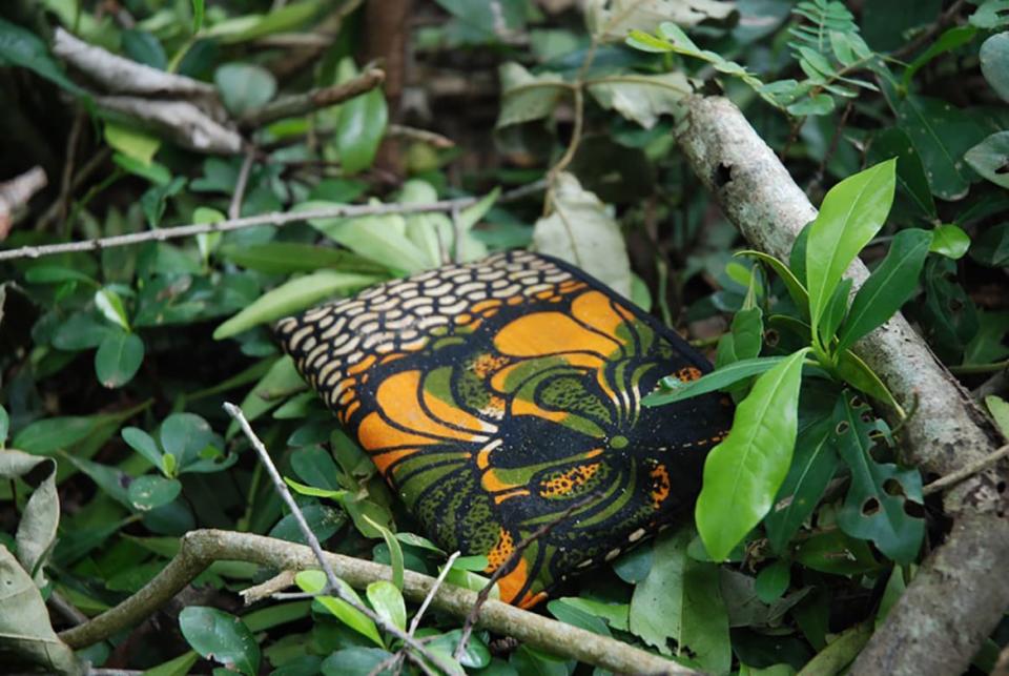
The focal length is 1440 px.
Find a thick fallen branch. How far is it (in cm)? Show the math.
Position in the image: (130, 73)
Endpoints: (53, 47), (221, 108)
Size in the image = sqrt((221 - 53)**2 + (108 - 47)**2) = 179 px
Real size ~ 11.5 cm
Distance from the camera = focal length * real size / size in the image = 1440 * 11.5 / 179 = 92.5 cm
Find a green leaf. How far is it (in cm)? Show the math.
Position in the image: (749, 459)
Endpoints: (709, 554), (800, 350)
Size in the image = sqrt((800 - 709)**2 + (554 - 350)**2) = 223 px
Real size ~ 9.0 cm
Distance from the camera = focal length * real size / size in the image = 1440 * 9.0 / 223 = 58.1 cm
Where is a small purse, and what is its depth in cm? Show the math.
Position in the image: (513, 409)
Endpoints: (289, 318), (699, 485)
Size in the image = sqrt((699 - 289)**2 + (485 - 318)**2) = 443 px
Real size ~ 21.2 cm
Distance from the camera = focal length * real size / size in the image = 1440 * 21.2 / 443 = 68.9 cm
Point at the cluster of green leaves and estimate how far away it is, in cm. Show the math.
Position in the image: (781, 381)
Endpoints: (778, 551), (866, 169)
Size in the image = sqrt((866 - 778)**2 + (551 - 169)**2) = 392 px
Real size ~ 16.4 cm
Distance from the camera = focal length * real size / size in the image = 1440 * 16.4 / 392 = 60.2 cm
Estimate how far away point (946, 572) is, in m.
0.572
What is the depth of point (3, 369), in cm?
82.7
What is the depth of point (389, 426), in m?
0.684
